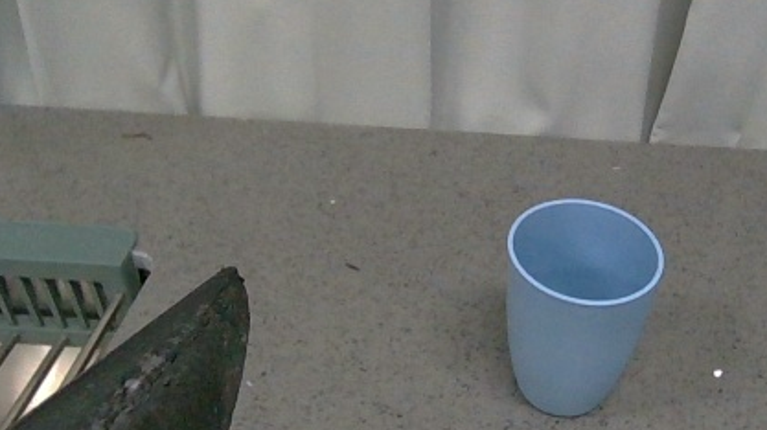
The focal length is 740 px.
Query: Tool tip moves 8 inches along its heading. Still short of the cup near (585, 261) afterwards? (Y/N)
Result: Y
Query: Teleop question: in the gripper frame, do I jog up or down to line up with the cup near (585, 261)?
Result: Move the gripper down.
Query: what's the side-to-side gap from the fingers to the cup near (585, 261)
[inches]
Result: 2.0 inches right, approximately.
